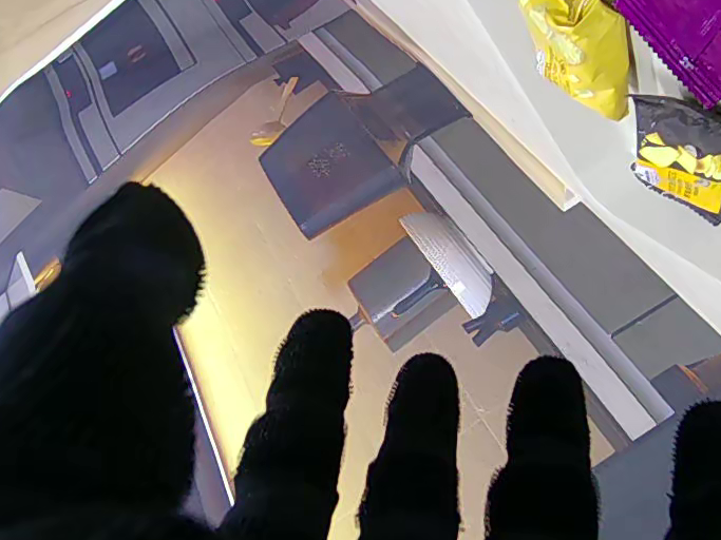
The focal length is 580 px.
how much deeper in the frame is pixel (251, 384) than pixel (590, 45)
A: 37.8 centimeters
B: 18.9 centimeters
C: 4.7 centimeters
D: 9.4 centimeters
A: 37.8 centimeters
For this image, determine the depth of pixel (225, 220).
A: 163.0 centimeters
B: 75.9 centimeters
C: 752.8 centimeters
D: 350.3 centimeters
B: 75.9 centimeters
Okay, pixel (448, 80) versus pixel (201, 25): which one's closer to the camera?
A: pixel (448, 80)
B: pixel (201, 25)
A: pixel (448, 80)
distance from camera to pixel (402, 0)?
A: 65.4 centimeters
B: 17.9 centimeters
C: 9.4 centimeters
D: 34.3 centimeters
A: 65.4 centimeters
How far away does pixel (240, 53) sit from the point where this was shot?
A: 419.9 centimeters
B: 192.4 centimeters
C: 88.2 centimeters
C: 88.2 centimeters
